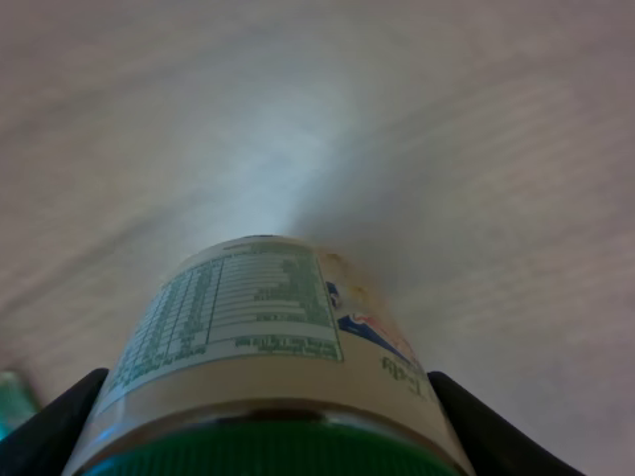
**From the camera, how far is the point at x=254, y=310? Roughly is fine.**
8 centimeters.

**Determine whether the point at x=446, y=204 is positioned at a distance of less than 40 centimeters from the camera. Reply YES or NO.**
YES.

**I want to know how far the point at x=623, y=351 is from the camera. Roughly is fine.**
30 centimeters.

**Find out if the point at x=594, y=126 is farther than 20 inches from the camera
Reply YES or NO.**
NO.

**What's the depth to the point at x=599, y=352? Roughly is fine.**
30 centimeters.

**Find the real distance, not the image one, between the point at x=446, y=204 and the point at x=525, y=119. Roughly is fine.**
7 centimeters.

